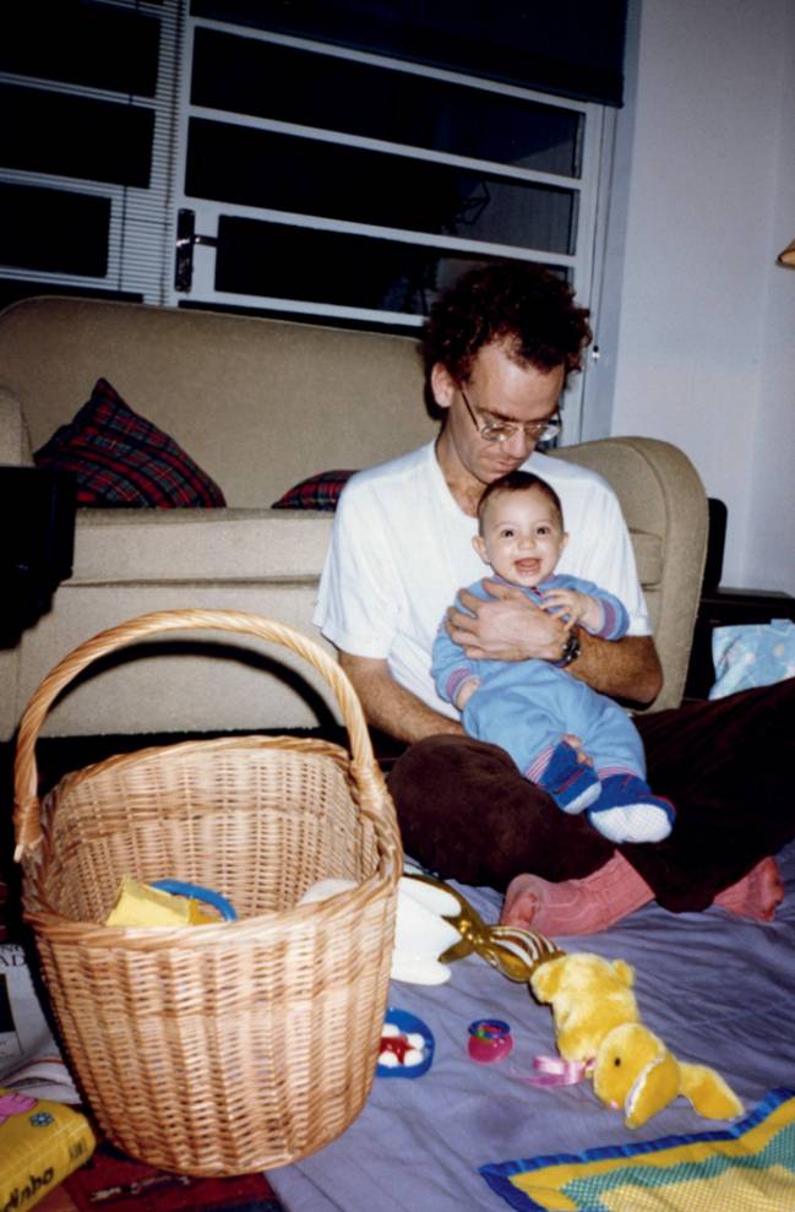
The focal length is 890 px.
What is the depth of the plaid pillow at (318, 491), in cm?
206.1
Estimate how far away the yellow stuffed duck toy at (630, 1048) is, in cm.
84.8
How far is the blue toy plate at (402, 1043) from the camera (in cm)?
91.8
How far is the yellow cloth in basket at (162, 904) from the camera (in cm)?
77.2
